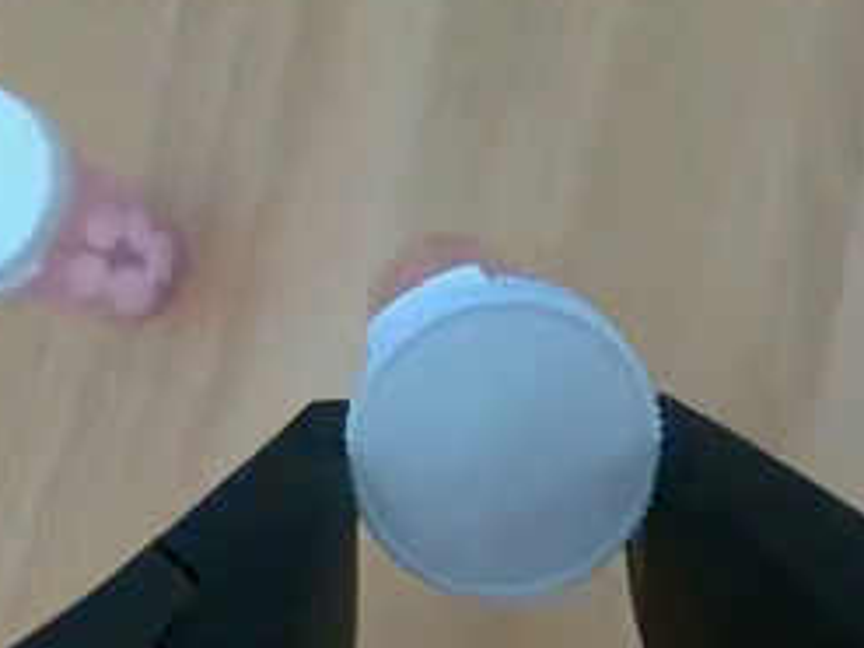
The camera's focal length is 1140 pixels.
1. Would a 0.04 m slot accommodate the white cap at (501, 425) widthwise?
Yep
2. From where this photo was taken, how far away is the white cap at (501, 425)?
It's 9.1 cm away.
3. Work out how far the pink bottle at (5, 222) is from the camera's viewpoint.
It's 14.3 cm away.
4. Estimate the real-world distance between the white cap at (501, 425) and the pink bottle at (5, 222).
8.0 cm
